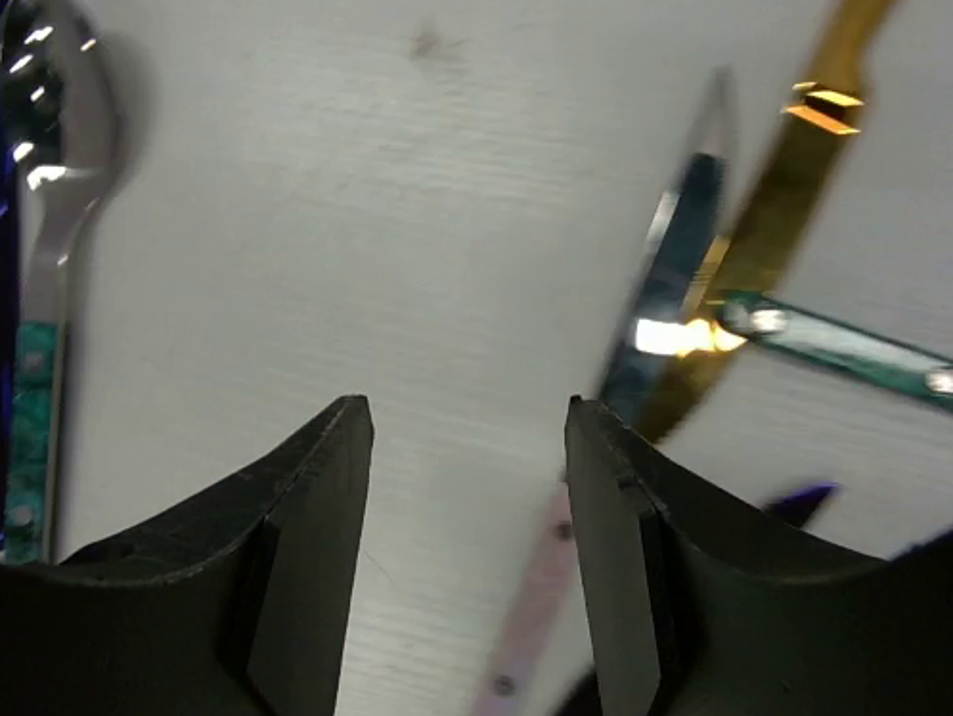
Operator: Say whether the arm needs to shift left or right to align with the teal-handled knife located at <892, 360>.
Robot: right
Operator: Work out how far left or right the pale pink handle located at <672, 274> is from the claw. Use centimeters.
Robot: right: 5.8 cm
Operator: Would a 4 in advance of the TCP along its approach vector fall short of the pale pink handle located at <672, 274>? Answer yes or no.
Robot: no
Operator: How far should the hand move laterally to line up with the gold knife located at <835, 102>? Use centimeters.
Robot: right: 10.1 cm
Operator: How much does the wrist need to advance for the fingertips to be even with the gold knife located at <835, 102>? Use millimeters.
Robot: 96 mm
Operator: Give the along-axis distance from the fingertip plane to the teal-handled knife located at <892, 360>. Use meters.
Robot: 0.040 m
